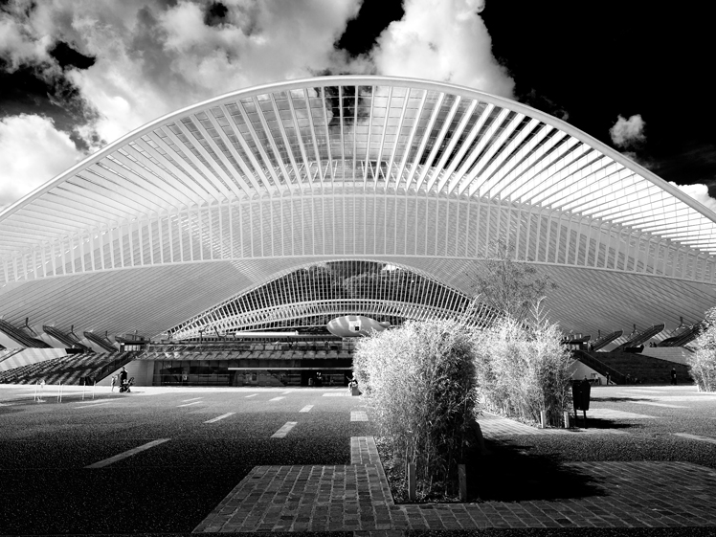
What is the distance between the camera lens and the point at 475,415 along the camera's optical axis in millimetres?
6643

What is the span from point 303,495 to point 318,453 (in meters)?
3.02

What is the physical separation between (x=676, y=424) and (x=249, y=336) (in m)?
65.3

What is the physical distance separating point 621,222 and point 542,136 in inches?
527

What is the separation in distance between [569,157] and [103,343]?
179 feet

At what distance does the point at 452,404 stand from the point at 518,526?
59.7 inches

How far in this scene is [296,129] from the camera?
31933mm

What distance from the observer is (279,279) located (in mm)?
76963

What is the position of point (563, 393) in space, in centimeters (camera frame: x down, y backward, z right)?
(304, -1286, 499)

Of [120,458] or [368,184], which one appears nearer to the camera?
[120,458]

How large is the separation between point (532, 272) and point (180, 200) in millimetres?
26487

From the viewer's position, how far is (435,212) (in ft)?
141

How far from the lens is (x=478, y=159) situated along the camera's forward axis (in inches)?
1504

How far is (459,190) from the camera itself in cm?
4041

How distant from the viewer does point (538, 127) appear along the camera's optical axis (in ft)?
114

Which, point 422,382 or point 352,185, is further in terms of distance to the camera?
point 352,185

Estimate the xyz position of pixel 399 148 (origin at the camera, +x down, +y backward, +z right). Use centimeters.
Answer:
(-826, -3637, 287)

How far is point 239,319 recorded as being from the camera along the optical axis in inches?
3072

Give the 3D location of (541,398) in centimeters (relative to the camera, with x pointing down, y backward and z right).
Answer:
(316, -1287, 446)

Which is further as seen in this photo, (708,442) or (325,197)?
(325,197)

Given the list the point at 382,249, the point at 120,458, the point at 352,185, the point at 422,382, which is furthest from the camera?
the point at 382,249

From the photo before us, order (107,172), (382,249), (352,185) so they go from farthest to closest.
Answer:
(382,249) → (352,185) → (107,172)

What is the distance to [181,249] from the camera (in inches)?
1687
